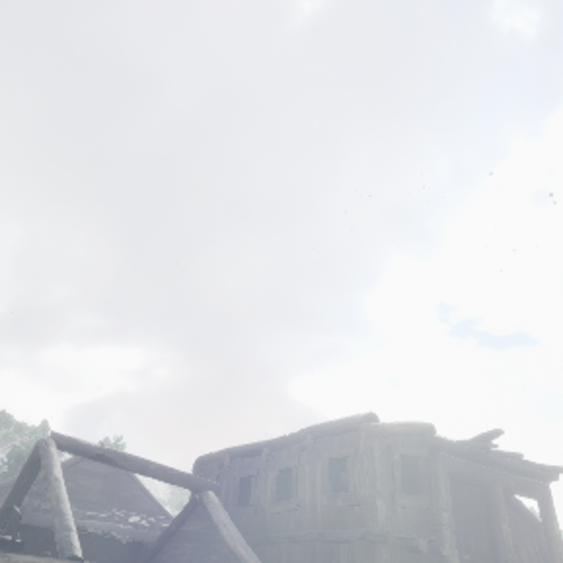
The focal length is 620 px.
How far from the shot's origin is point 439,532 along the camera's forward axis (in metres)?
17.1

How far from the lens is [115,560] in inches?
730

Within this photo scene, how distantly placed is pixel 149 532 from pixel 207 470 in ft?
26.9

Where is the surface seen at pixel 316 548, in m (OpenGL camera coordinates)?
(0.72, -7.17, -17.18)

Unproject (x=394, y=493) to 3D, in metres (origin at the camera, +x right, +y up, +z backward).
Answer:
(2.62, -5.42, -16.64)

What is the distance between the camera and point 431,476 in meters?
17.8

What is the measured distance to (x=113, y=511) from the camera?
93.5 ft

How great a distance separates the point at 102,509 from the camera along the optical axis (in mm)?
28728

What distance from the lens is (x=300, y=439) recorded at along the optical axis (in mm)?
19069

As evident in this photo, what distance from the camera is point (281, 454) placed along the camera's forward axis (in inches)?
776

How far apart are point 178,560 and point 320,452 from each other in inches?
197

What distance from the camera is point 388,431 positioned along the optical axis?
1733 cm

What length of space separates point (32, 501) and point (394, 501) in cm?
1640

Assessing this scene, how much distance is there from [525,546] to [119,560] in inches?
518

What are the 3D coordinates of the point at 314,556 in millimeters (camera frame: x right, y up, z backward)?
(672, -7359, -17141)

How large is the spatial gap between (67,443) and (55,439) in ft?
1.10

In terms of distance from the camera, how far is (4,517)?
16605 mm
